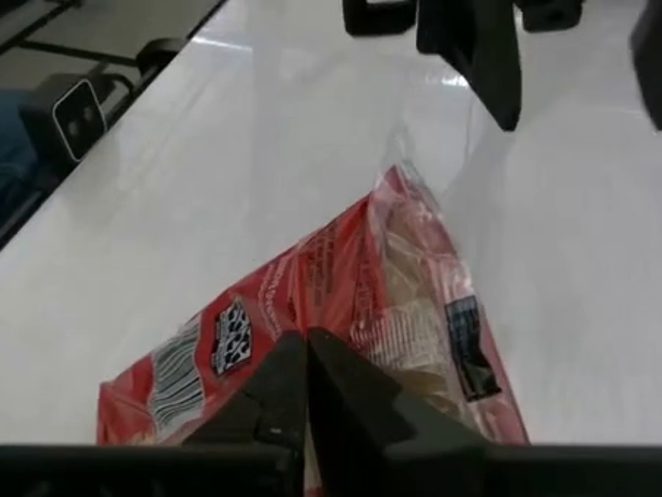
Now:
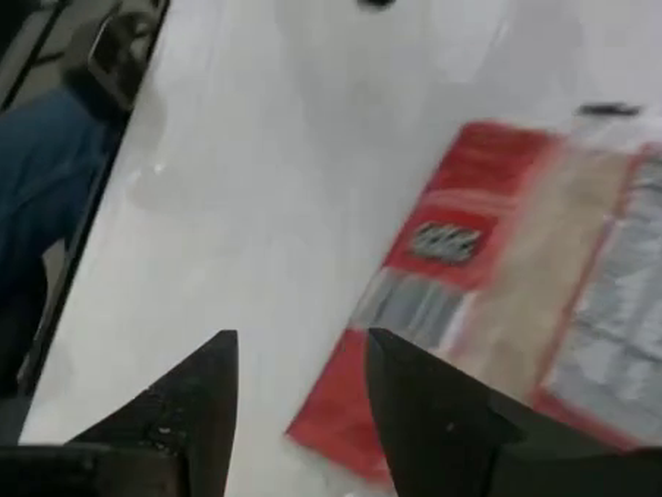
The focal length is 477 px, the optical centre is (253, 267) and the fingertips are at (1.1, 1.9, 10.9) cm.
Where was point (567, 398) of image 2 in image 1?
out of view
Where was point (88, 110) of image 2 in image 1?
[35, 147]
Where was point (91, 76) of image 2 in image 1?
[50, 122]
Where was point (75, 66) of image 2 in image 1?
[36, 107]
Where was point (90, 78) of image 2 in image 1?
[47, 123]
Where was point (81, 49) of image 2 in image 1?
[49, 95]
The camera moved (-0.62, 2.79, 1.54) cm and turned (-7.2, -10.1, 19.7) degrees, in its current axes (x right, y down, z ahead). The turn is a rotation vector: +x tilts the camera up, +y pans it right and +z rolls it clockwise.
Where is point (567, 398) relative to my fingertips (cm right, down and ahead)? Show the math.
In image 1: out of view, so can't triangulate
Depth ≈ 15.2 cm
Right of the camera = (x − centre x) × depth / focal length = (567 − 253) × 15.2 / 477 = 10.0 cm
Down from the camera = (y − centre y) × depth / focal length = (398 − 267) × 15.2 / 477 = 4.2 cm
Offset = (right, down, depth) − fingertips = (10.0, 4.2, 15.2) − (1.1, 1.9, 10.9) = (8.9, 2.3, 4.3) cm
Between the fingers? no
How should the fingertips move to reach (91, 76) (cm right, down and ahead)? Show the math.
In image 1: (50, 122)
Lens distortion: small
Without the rotation = (50, 122) rotated by (7.2, 10.1, -19.7) degrees = (91, 129)
Disparity in y = 129 − 76 = 53 px
Pixels from centre = 129 − 267 = -138 px
Depth = (focal length × move down − pixels from centre × move ahead) / disparity = (477 × 2.79 − (-138) × 1.54) / 53 = (1330.83 − (-212.52)) / 53 = 1543.35 / 53 = 29.1 cm
Right of the camera = (x − centre x) × depth / focal length = (91 − 253) × 29.1 / 477 = -9.9 cm
Down from the camera = (y − centre y) × depth / focal length = (76 − 267) × 29.1 / 477 = -11.7 cm
Offset = (right, down, depth) − fingertips = (-9.9, -11.7, 29.1) − (1.1, 1.9, 10.9) = (-11.0, -13.6, 18.2) cm
Between the fingers? no
